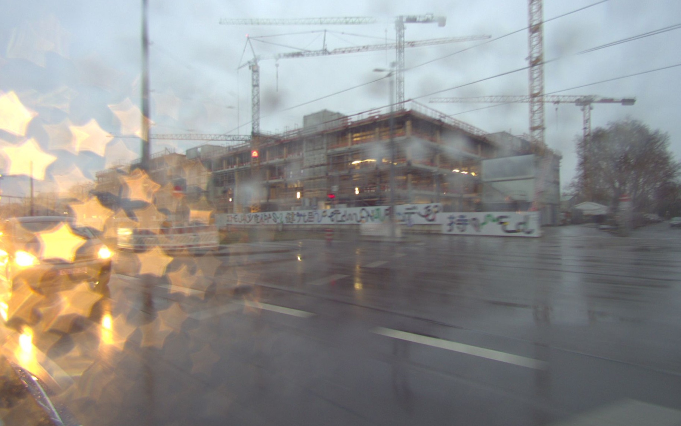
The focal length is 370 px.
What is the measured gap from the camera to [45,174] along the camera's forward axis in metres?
7.93

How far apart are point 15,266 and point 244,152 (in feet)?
240

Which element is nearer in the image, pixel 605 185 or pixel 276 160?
pixel 605 185

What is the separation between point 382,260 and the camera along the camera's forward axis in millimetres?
12320

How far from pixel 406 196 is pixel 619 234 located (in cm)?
2626

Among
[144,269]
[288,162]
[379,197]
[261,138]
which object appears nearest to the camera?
[144,269]

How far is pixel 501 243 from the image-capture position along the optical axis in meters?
32.1

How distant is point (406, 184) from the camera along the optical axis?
51802 mm

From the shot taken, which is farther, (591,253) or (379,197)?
(379,197)

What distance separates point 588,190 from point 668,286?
27.8ft

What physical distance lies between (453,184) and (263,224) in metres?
40.1

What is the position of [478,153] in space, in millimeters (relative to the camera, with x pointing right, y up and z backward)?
(25874, 10751, -69593)

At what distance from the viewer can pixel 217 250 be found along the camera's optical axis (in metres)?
16.4

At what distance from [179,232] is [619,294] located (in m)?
31.6

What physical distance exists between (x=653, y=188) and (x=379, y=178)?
3281 cm

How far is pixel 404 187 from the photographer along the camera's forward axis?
52.3 metres

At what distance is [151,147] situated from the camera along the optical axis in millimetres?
16636

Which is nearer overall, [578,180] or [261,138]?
[578,180]

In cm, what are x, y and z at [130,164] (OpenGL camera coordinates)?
(-916, 208, -1624)

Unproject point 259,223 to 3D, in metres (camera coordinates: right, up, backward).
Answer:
(-13.67, -1.67, -63.38)

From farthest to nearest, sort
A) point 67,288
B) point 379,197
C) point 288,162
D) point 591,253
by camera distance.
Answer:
point 288,162 > point 379,197 > point 591,253 > point 67,288

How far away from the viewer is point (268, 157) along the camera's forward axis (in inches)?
2897

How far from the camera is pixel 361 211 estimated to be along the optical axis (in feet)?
149
